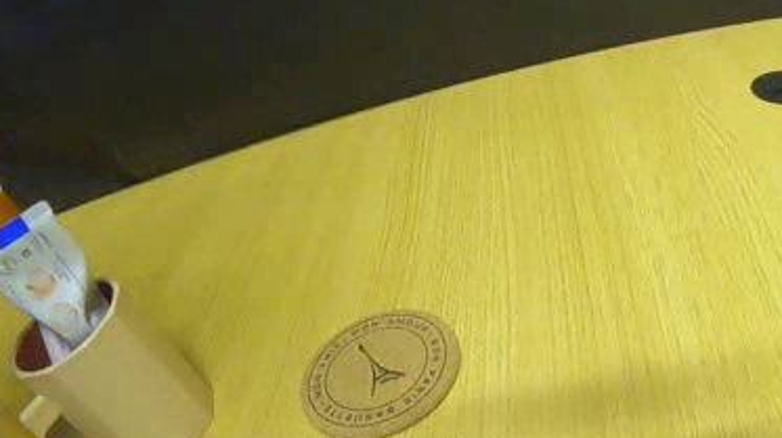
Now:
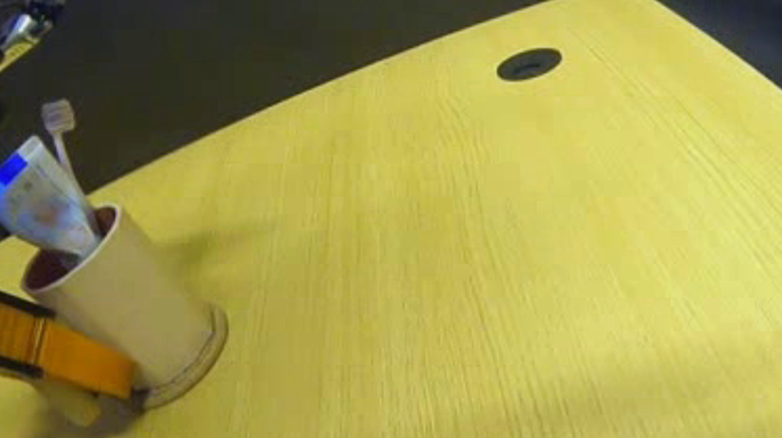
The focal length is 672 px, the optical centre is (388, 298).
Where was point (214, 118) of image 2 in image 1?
[408, 84]
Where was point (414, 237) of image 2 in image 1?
[696, 272]
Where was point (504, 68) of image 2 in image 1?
[759, 85]
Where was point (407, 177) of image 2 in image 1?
[672, 194]
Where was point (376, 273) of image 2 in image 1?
[655, 308]
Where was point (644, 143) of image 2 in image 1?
out of view
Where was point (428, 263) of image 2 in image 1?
[720, 307]
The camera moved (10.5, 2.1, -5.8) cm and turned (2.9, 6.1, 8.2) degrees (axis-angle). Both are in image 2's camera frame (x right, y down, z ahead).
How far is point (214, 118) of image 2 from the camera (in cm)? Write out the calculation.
Match in image 1: (408, 84)
Lens distortion: too large to triangulate
Estimated depth: about 66.1 cm
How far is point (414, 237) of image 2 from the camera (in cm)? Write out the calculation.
Match in image 1: (696, 272)
Lens distortion: too large to triangulate
Estimated depth: about 39.1 cm
